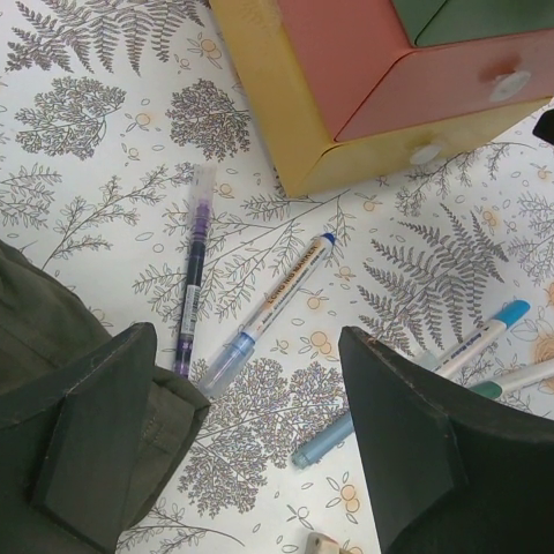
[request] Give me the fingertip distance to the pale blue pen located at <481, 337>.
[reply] 23.9 centimeters
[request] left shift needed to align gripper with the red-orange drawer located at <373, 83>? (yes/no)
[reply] No
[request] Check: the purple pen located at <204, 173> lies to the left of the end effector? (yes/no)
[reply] Yes
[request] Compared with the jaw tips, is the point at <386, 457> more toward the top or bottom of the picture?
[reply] Bottom
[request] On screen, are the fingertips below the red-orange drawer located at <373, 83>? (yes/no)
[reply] Yes
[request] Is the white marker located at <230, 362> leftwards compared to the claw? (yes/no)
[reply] Yes
